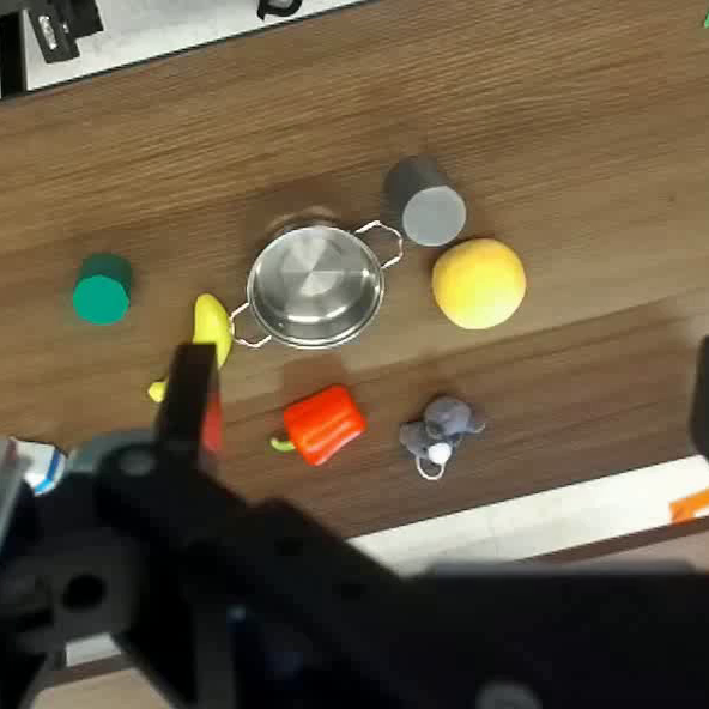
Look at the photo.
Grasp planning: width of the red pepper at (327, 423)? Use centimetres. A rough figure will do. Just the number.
6
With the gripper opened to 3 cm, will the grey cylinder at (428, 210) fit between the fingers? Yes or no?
No.
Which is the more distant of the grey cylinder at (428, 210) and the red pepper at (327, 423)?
red pepper
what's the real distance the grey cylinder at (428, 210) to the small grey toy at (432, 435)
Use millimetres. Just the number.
220
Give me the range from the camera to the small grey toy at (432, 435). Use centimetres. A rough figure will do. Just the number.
71
